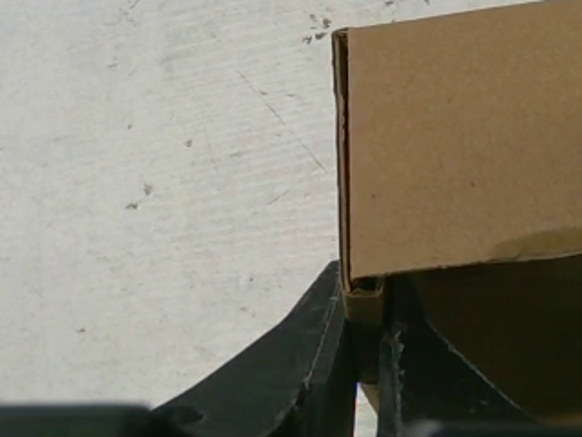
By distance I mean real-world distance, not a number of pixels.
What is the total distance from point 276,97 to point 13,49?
106 millimetres

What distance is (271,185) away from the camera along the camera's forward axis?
221 mm

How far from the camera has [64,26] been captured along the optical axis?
0.27m

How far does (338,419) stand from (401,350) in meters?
0.01

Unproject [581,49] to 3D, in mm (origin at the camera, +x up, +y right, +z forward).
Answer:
(29, 49, 115)

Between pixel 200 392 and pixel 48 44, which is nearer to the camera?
pixel 200 392

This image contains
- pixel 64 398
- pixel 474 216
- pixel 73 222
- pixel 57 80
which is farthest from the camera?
pixel 57 80

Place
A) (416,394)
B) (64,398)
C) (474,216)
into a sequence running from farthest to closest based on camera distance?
1. (64,398)
2. (474,216)
3. (416,394)

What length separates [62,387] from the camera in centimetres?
21.8

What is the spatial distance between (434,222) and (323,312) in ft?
0.07

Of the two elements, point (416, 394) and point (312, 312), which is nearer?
point (416, 394)

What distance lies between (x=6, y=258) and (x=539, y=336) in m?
0.17

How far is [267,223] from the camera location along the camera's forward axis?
217 mm

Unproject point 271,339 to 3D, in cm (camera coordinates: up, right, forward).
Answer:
(-1.7, -0.3, 10.2)

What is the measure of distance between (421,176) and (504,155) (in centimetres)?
1.4

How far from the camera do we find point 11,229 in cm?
24.3

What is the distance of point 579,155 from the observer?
10.7 centimetres

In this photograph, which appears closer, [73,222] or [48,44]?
[73,222]

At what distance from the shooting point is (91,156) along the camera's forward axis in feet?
0.80

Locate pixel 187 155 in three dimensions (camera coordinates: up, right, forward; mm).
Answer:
(20, -32, 234)

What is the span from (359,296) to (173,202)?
0.418 ft

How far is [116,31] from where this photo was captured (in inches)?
10.28

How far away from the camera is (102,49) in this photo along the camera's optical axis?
26.0 centimetres
